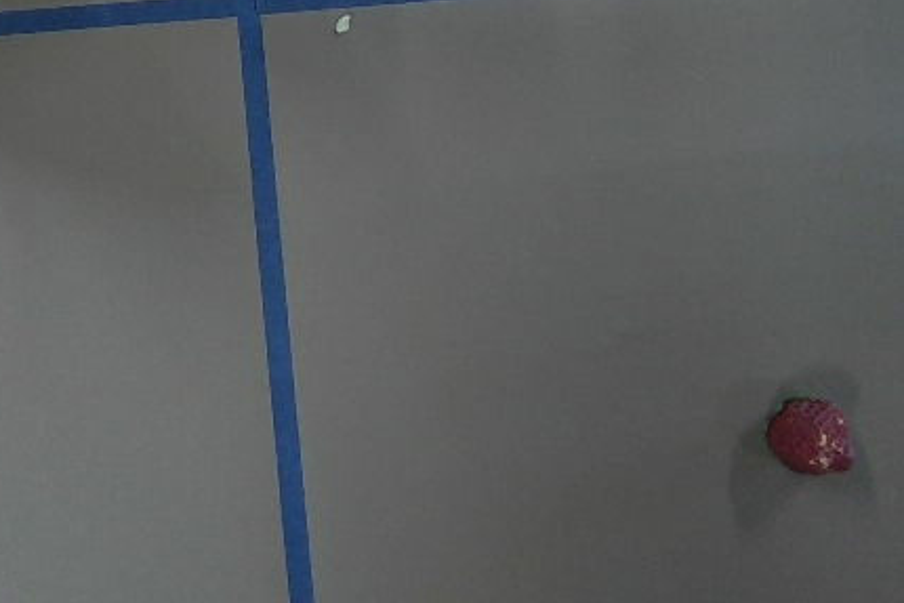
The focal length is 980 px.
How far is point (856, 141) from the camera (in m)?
0.418
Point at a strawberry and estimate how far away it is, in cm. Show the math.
Location: (808, 431)
Edge pixels: (811, 400), (811, 473)
Size in the image = 473 − 400 = 73 px
Actual size ≈ 2.8 cm
Depth = focal length × actual size / size in the image = 980 × 2.8 / 73 = 37.6 cm
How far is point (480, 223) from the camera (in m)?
0.408
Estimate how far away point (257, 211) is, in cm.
40.3
